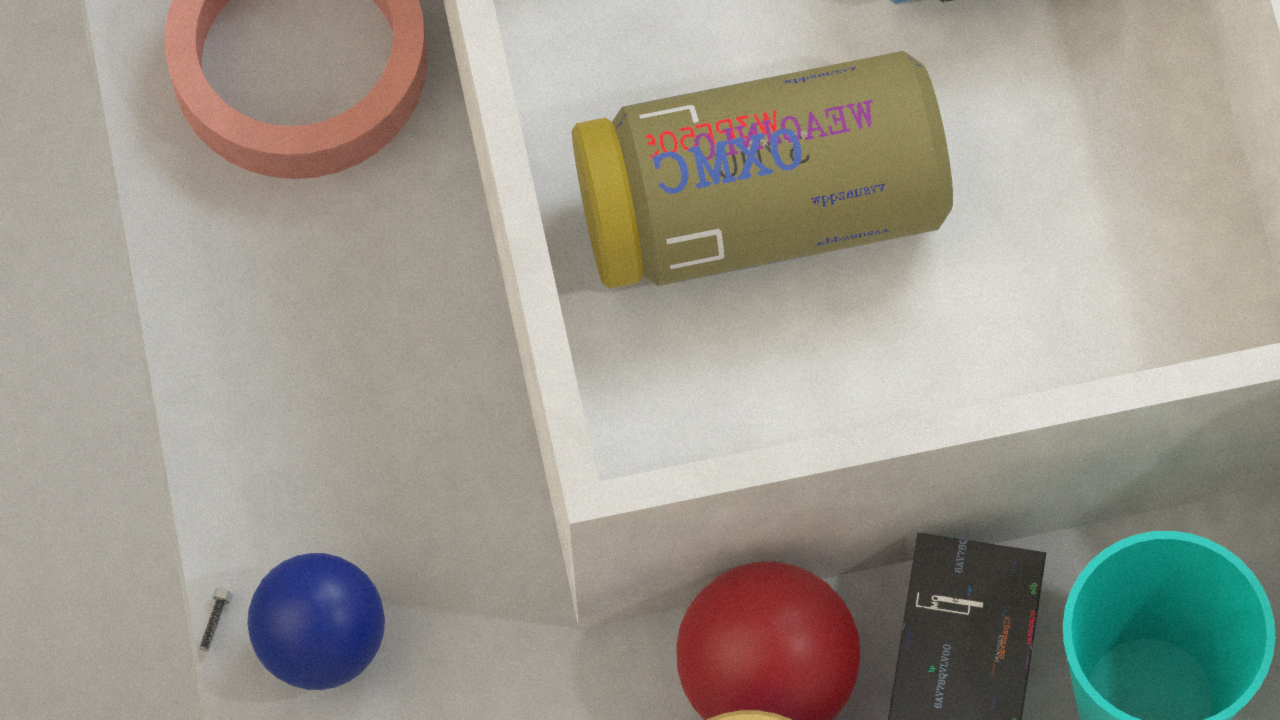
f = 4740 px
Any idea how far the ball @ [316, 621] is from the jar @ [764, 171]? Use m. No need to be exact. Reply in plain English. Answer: The jar @ [764, 171] lies at a distance from the ball @ [316, 621] of about 0.2 m.
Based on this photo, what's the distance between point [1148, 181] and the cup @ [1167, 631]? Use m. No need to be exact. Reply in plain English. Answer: The Euclidean distance from point [1148, 181] to the cup @ [1167, 631] measures 0.2 m.
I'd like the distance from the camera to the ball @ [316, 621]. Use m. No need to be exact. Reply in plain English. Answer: The camera is separated from the ball @ [316, 621] by 1.7 m.
